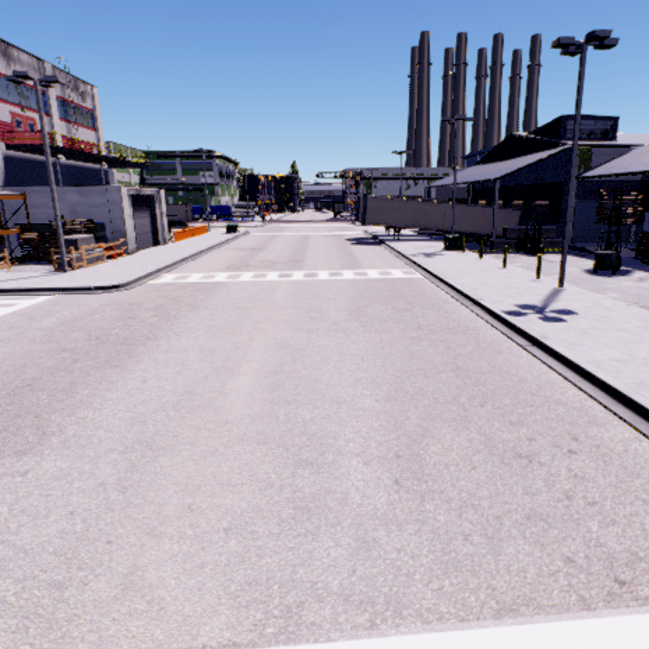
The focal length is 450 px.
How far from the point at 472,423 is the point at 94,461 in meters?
6.47

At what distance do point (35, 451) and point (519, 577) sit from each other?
7.65 metres

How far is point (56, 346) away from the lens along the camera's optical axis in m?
13.6

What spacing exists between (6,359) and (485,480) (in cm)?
1247

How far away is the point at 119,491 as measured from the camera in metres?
6.80

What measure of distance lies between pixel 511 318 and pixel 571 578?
10.2 m

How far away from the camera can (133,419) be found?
29.4 feet

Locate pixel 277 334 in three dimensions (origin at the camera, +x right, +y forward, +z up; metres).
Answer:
(-1.43, 14.16, -0.28)

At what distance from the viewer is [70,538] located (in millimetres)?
5947

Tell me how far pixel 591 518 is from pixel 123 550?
19.2 ft

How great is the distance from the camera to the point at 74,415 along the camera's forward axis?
9.26m

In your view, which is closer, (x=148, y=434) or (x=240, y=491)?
(x=240, y=491)

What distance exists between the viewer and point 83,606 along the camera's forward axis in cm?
496

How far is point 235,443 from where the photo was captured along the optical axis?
7946mm

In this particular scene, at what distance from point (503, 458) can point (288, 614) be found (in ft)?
13.5

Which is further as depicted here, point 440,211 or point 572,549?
point 440,211

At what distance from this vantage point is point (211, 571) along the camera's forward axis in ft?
17.3

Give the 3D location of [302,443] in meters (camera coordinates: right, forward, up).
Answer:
(-0.35, 7.84, -2.02)

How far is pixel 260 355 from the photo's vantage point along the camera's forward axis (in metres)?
12.3

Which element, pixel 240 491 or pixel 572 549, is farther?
pixel 240 491

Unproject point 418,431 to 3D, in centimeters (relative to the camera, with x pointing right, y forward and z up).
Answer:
(170, 801, -192)

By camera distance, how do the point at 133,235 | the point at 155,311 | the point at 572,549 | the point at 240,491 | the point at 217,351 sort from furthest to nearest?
the point at 133,235
the point at 155,311
the point at 217,351
the point at 240,491
the point at 572,549

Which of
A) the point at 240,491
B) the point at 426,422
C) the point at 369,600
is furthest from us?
the point at 426,422
